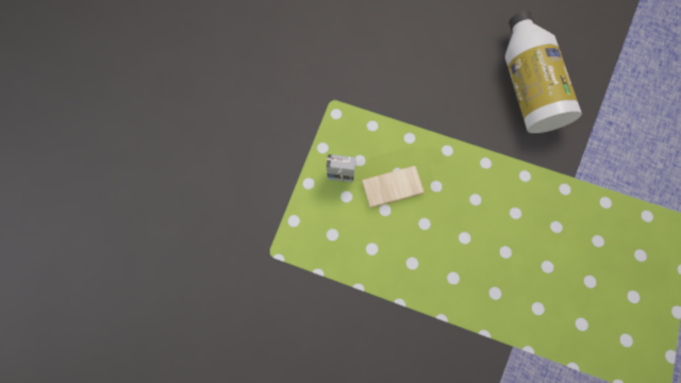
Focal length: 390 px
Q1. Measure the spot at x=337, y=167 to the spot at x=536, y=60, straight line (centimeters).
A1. 29.4

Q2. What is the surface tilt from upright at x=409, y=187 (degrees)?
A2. 90

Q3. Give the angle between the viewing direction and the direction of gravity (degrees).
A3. 15

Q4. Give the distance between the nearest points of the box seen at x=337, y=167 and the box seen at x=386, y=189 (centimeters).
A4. 1.1

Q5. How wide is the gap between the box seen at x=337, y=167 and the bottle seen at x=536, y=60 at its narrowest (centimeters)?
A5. 23.5

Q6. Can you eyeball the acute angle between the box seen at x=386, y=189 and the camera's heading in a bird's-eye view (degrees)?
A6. 76

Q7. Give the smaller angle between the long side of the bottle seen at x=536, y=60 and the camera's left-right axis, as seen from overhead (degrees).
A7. 81

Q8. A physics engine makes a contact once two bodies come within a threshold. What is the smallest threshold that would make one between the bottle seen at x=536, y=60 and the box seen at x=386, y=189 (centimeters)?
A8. 15.7

